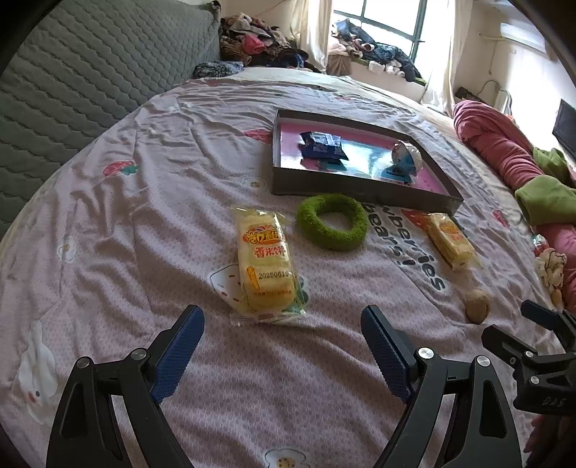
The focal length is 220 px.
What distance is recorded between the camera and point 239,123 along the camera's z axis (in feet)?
1.241

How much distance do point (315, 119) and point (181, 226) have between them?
34.7 centimetres

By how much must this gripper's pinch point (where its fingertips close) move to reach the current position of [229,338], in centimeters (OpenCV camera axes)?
(-3.8, 2.8, 1.1)

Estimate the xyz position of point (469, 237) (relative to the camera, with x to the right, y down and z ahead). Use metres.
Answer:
(0.281, -0.014, 0.250)

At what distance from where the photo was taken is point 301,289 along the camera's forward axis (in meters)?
0.174

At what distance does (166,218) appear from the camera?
20.1cm

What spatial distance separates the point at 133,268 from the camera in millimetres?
165

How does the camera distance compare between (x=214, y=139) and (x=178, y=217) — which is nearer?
(x=178, y=217)

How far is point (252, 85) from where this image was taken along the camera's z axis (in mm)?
622

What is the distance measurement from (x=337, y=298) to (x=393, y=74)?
120.09 inches

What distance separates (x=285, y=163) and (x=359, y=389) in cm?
28.0

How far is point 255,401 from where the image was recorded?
0.381 ft

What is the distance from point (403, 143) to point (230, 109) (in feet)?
1.230

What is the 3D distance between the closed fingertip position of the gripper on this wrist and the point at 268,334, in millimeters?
32

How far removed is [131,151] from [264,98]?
0.378 metres

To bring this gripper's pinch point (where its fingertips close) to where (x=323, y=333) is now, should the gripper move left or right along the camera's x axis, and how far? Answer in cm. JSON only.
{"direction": "right", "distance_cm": 2.8}

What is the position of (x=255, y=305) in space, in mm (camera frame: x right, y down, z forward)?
(-20, 39, 144)

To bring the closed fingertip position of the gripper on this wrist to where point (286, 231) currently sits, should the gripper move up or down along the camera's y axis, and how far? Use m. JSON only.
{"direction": "up", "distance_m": 0.050}

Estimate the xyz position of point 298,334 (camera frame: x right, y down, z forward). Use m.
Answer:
(0.010, 0.061, 0.148)

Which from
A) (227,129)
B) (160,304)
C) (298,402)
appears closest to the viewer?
(298,402)

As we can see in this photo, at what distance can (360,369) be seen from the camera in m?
0.132

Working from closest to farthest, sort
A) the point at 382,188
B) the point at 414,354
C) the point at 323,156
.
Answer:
the point at 414,354 < the point at 382,188 < the point at 323,156

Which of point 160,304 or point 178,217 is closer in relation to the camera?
point 160,304

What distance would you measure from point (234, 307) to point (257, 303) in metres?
0.021

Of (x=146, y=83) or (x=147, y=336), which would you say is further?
(x=146, y=83)

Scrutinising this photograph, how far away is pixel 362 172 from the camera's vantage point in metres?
0.310

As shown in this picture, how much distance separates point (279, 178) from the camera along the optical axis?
249 millimetres
